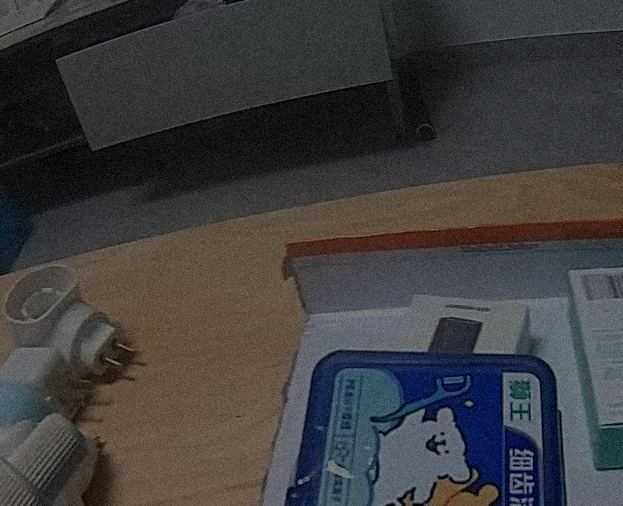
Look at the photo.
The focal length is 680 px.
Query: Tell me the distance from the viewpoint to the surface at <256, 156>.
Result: 148 centimetres
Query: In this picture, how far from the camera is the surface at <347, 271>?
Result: 36 centimetres
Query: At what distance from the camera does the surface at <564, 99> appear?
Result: 142 centimetres
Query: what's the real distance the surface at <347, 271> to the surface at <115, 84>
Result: 98 centimetres
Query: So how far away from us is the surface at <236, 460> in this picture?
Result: 31 centimetres
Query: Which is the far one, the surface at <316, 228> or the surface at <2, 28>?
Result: the surface at <2, 28>
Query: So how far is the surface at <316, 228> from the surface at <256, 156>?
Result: 105 centimetres
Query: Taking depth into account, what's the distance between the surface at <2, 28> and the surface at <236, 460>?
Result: 147 centimetres
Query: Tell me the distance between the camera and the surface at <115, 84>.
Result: 120 centimetres
